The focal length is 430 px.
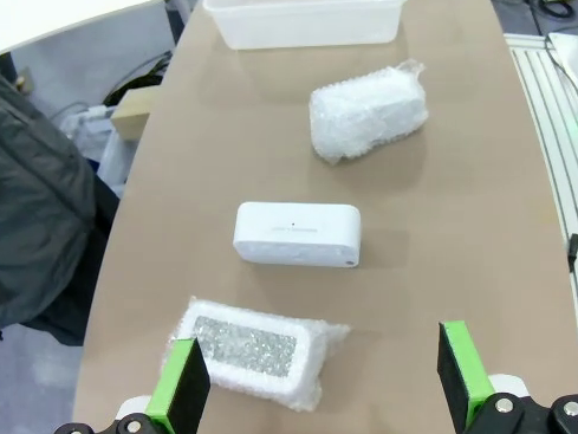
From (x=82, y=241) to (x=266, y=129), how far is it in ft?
1.33

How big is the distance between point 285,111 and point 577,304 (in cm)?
53.1

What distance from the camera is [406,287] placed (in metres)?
0.47

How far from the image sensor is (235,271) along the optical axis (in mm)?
511

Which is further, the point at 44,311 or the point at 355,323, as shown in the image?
the point at 44,311

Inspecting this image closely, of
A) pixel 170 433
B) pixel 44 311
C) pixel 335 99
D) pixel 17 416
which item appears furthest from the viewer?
pixel 17 416

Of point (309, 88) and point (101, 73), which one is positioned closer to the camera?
point (309, 88)

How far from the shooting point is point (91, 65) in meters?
2.36

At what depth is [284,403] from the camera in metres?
0.39

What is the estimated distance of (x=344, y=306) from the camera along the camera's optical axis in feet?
1.53

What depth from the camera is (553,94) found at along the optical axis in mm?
737

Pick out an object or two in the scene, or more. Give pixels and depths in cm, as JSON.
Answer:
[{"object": "bare white clock", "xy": [298, 233], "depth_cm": 44.1}, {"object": "bubble-wrapped clock", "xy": [257, 349], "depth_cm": 40.4}]

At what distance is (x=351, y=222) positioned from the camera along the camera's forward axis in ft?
1.44

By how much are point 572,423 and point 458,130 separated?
1.767ft

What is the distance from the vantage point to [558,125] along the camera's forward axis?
0.70 m

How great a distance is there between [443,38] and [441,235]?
37.5 centimetres

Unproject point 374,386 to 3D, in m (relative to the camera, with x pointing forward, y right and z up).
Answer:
(0.419, 0.087, -0.177)

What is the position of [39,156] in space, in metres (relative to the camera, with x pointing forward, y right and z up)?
(0.616, -0.408, 0.098)
